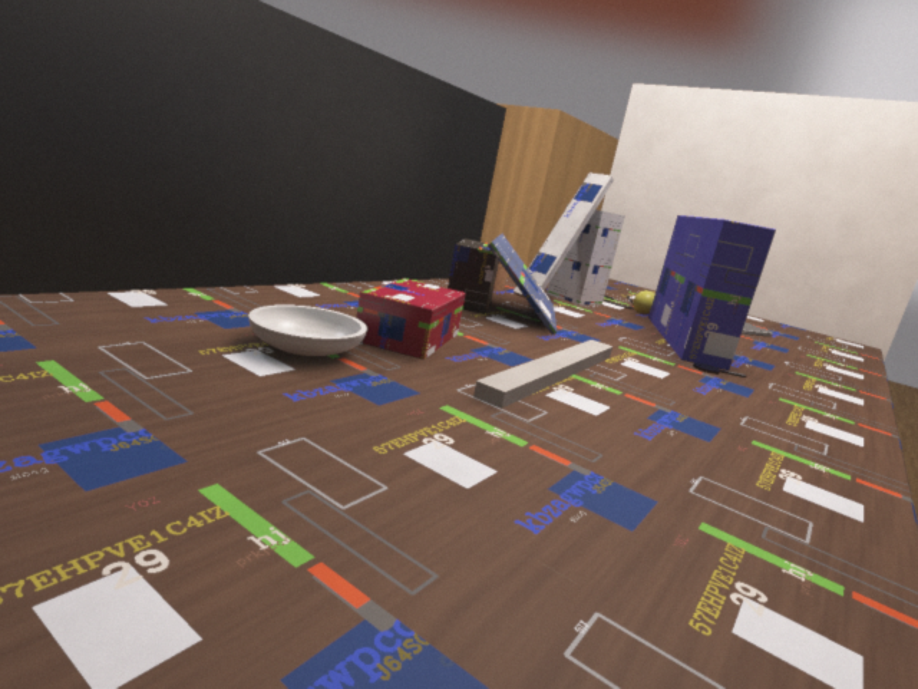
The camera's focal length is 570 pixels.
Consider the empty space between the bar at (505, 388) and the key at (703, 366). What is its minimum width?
10.9 centimetres
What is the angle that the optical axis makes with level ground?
15 degrees
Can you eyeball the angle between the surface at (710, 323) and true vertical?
0 degrees
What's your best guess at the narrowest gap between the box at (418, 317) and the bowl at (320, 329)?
0.8 centimetres
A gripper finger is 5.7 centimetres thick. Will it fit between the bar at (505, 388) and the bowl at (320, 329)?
Yes
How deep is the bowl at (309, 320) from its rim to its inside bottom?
1.9 centimetres
